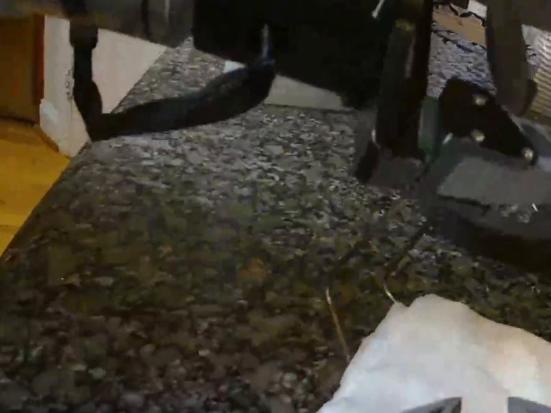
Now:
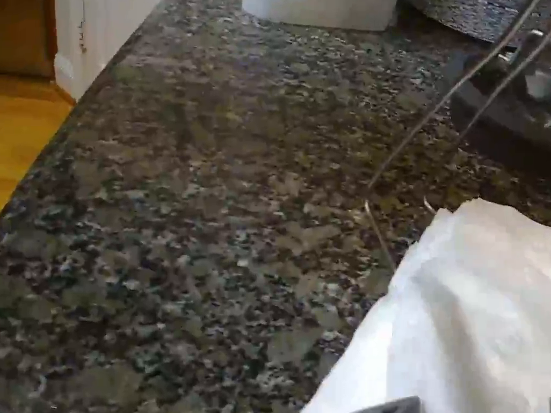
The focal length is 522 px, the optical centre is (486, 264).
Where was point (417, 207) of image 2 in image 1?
[377, 294]
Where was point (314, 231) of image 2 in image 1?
[275, 320]
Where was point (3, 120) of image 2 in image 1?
out of view
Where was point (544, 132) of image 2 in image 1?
[503, 221]
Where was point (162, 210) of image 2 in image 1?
[129, 299]
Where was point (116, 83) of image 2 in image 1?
[94, 164]
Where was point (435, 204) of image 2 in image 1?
[394, 292]
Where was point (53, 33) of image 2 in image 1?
[41, 78]
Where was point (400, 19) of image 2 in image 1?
hidden
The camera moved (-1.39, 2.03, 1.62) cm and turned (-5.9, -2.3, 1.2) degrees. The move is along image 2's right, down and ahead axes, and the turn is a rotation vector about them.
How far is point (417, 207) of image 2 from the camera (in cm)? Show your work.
Match in image 1: (377, 294)
Lens distortion: small
With the camera's turn undone = (377, 294) rotated by (5.9, 2.3, -1.2) degrees = (399, 242)
Parallax in y = 242 − 207 = 35 px
Pixels from centre = 242 − 264 = -22 px
Depth = (focal length × move down − pixels from centre × move ahead) ÷ parallax = (522 × 2.03 − (-22) × 1.62) ÷ 35 = (1059.66 − (-35.64)) ÷ 35 = 1095.3 ÷ 35 = 31.3 cm
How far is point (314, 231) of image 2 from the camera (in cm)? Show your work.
Match in image 1: (275, 320)
Lens distortion: small
With the camera's turn undone = (275, 320) rotated by (5.9, 2.3, -1.2) degrees = (301, 270)
Parallax in y = 270 − 231 = 39 px
Pixels from centre = 270 − 264 = 6 px
Depth = (focal length × move down − pixels from centre × move ahead) ÷ parallax = (522 × 2.03 − 6 × 1.62) ÷ 39 = (1059.66 − 9.72) ÷ 39 = 1049.94 ÷ 39 = 26.9 cm
